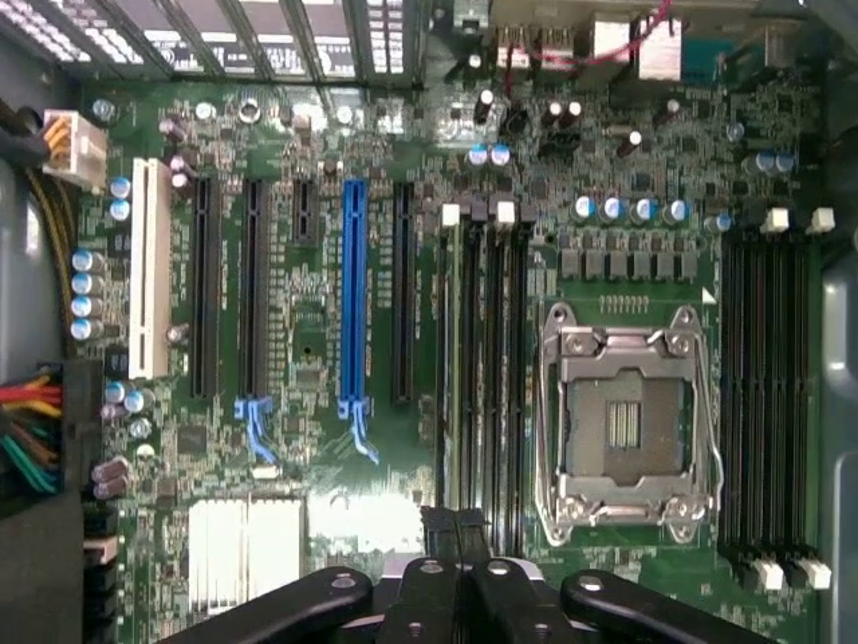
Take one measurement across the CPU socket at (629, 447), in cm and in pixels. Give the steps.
True size ≈ 8.4 cm
Endpoints: (629, 328), (629, 523)
Size in the image = 523 − 328 = 195 px
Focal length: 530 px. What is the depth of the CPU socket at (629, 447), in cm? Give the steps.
Depth = focal length × true size ÷ size in the image = 530 × 8.4 ÷ 195 = 22.8 cm
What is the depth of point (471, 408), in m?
0.224
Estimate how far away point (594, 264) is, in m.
0.222
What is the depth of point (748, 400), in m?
0.227
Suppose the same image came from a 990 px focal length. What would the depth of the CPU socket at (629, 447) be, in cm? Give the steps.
Depth = focal length × true size ÷ size in the image = 990 × 8.4 ÷ 195 = 42.6 cm
